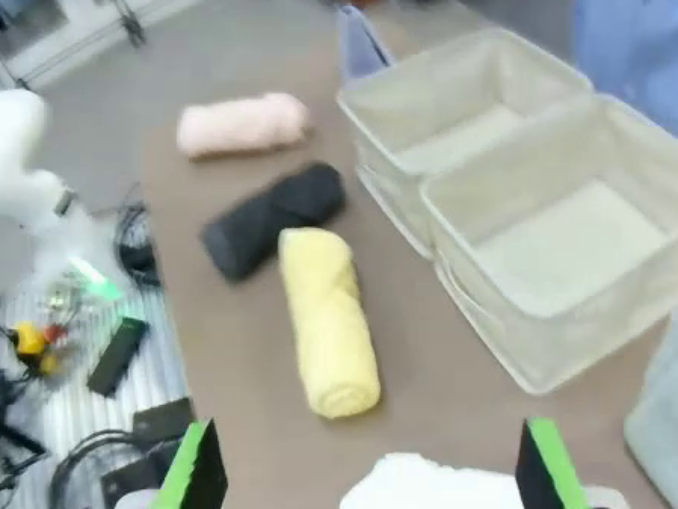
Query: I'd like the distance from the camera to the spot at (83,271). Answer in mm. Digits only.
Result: 973
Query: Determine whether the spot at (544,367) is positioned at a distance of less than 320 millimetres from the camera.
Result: No.
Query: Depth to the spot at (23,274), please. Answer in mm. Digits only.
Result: 2377
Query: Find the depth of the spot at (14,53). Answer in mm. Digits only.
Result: 3499
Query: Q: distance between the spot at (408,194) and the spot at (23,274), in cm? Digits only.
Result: 239.4
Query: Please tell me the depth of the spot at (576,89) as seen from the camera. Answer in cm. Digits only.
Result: 65.2
